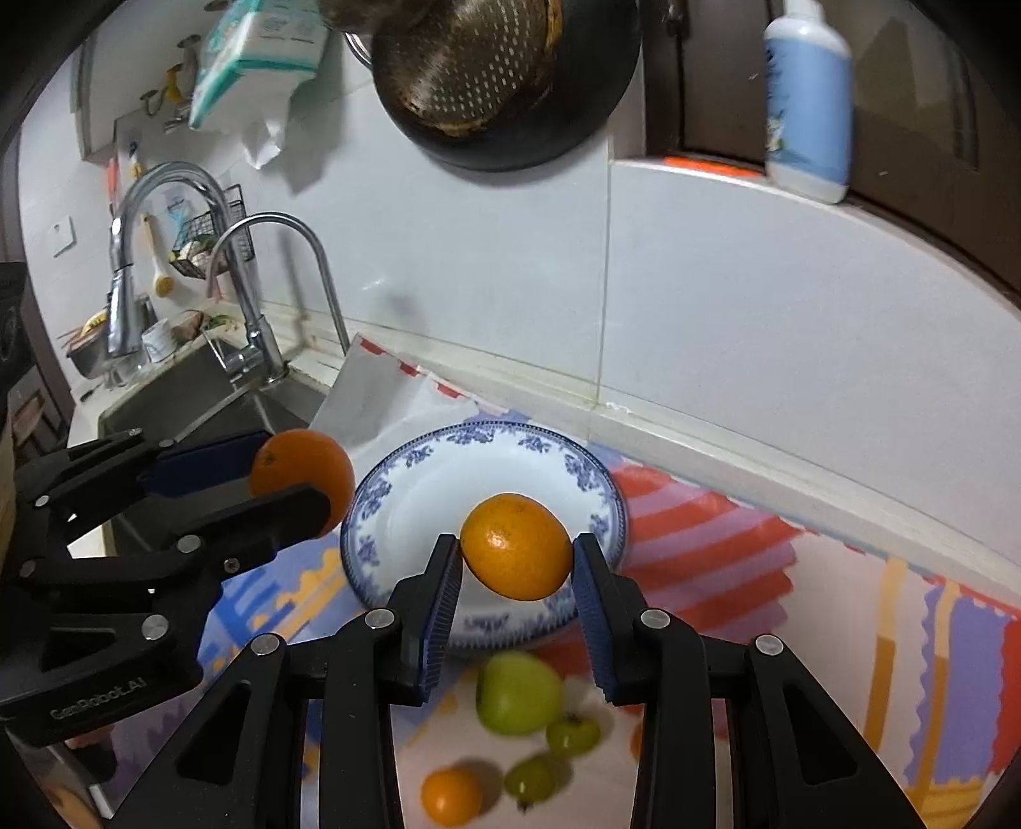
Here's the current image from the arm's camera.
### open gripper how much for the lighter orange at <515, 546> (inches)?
About 1.4 in

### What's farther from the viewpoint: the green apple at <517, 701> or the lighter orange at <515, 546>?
The green apple

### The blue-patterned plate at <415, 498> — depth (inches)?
About 12.5 in

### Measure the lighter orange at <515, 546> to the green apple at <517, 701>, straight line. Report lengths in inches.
About 4.5 in

